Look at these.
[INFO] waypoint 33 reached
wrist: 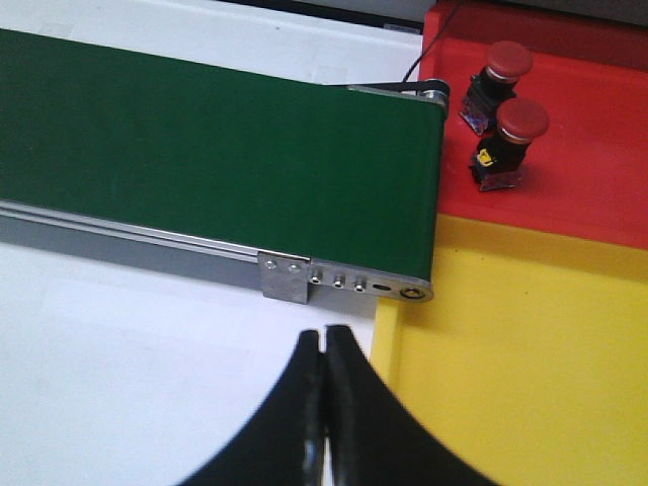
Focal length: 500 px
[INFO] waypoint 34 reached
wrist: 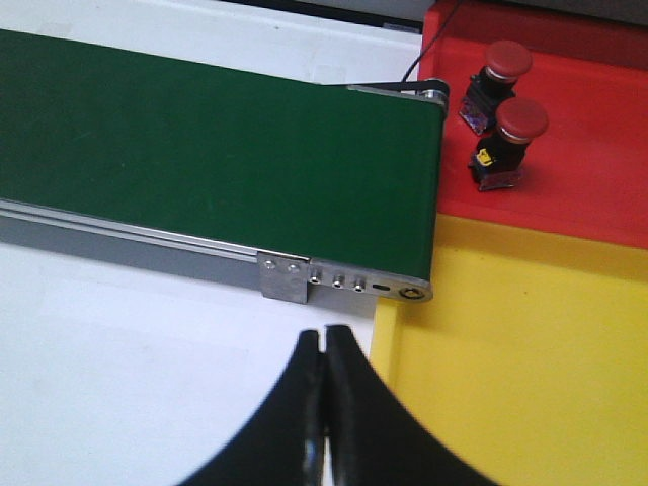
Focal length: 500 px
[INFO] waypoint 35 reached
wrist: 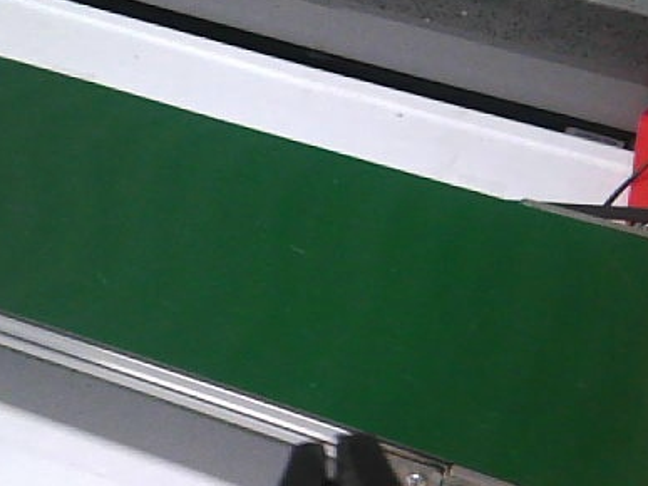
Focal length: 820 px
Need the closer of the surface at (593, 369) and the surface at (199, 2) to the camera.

the surface at (593, 369)

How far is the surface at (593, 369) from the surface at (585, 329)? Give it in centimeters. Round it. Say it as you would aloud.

two centimetres

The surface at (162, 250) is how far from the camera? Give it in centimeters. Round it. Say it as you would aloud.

thirty-six centimetres

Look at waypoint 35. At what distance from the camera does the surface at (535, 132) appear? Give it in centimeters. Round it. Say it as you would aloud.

fifty-five centimetres

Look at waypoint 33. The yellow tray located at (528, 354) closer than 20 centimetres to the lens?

no

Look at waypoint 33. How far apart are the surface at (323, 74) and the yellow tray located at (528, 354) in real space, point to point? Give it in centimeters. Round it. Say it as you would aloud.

thirty-one centimetres

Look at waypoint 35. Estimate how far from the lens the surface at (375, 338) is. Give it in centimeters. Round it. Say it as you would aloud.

thirty-three centimetres

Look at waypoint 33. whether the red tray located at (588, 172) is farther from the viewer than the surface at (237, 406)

yes

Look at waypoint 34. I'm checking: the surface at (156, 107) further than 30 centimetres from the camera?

yes

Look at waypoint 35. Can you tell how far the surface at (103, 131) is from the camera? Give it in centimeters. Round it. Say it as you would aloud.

forty-one centimetres

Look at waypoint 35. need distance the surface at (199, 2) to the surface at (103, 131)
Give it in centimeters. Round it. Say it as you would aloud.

twenty-two centimetres

